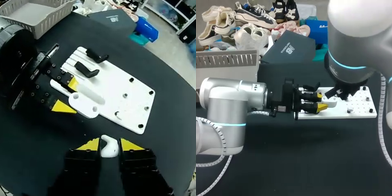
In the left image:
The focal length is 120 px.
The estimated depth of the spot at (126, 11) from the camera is 80.8 cm.
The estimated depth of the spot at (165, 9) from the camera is 185.7 cm.
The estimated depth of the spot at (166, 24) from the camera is 216.4 cm.
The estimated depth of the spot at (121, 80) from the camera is 34.3 cm.
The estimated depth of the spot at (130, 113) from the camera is 31.8 cm.
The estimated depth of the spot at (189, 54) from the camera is 198.4 cm.
